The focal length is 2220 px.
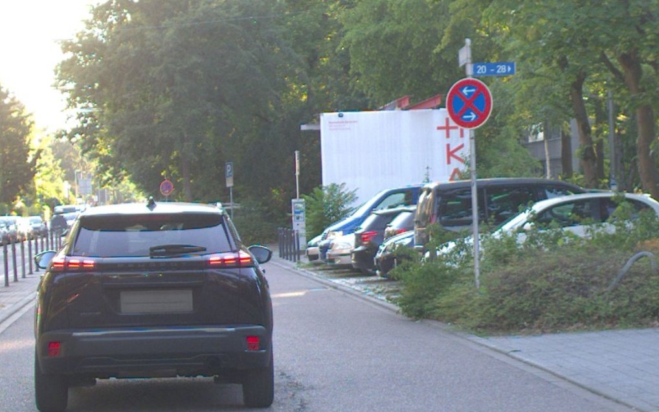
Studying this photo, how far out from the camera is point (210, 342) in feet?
50.6

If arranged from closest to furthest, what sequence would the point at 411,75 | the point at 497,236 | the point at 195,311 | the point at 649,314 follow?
1. the point at 195,311
2. the point at 649,314
3. the point at 497,236
4. the point at 411,75

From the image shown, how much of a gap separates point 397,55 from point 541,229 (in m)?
43.1

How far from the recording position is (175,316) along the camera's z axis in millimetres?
15449

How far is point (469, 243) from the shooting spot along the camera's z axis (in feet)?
94.4

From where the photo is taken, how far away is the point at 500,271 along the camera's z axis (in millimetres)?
26484

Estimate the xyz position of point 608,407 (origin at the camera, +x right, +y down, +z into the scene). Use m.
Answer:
(2.03, 1.45, 16.13)

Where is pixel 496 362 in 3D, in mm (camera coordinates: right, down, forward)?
(1561, 1454, 20718)

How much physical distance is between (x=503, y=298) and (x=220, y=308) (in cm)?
1001

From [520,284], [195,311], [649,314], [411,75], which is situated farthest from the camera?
[411,75]

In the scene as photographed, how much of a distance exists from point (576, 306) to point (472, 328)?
1760 millimetres

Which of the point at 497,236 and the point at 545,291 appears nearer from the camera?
the point at 545,291

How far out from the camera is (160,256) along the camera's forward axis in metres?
15.6

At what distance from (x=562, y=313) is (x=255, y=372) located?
30.7 ft

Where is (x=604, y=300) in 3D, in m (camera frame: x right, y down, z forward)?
(2.96, 1.01, 23.83)

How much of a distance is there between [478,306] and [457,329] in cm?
73

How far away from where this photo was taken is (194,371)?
15.4 m

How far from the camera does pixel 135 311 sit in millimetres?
15491

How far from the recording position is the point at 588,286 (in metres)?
24.4

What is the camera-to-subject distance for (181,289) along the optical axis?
15.5 meters

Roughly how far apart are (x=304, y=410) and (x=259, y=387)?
47 cm

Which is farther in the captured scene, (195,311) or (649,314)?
(649,314)
